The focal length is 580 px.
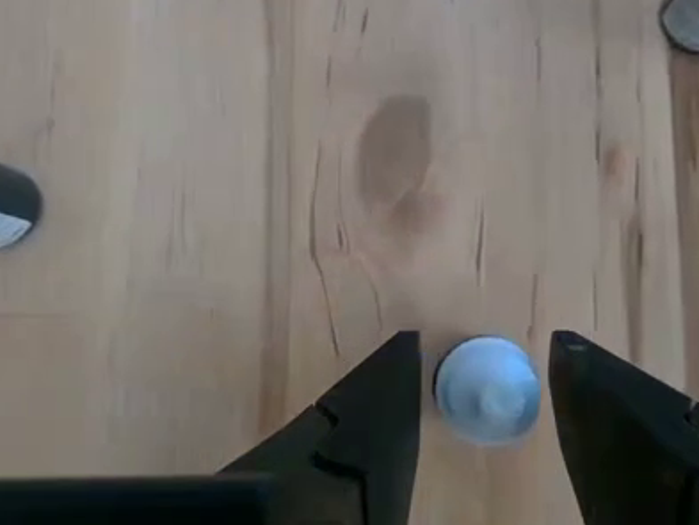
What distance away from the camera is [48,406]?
137 millimetres

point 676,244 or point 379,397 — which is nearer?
point 379,397

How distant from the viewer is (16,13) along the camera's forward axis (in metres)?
0.15

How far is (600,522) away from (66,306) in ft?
0.39

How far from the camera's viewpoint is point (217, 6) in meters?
0.14

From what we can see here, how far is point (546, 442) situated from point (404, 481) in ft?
0.17

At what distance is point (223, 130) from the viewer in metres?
0.14

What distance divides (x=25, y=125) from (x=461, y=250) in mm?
106

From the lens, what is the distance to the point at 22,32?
15.1cm

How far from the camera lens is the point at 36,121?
14.7 cm

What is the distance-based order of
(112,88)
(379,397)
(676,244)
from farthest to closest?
(112,88)
(676,244)
(379,397)

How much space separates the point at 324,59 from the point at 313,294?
56 millimetres

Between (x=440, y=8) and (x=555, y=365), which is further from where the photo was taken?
(x=440, y=8)

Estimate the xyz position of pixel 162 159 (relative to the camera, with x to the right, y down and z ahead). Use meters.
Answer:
(-0.042, -0.024, 0.142)

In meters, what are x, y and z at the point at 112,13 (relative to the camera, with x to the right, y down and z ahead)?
(-0.056, -0.060, 0.149)

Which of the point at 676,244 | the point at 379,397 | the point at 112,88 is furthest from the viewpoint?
the point at 112,88

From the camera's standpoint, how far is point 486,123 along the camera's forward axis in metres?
0.13

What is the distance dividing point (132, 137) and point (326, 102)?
0.151ft

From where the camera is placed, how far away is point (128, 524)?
0.04 metres

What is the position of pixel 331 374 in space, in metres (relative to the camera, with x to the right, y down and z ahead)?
(-0.003, 0.025, 0.129)

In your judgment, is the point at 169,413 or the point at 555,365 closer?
the point at 555,365

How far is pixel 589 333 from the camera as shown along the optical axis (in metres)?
0.12

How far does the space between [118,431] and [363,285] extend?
62 mm
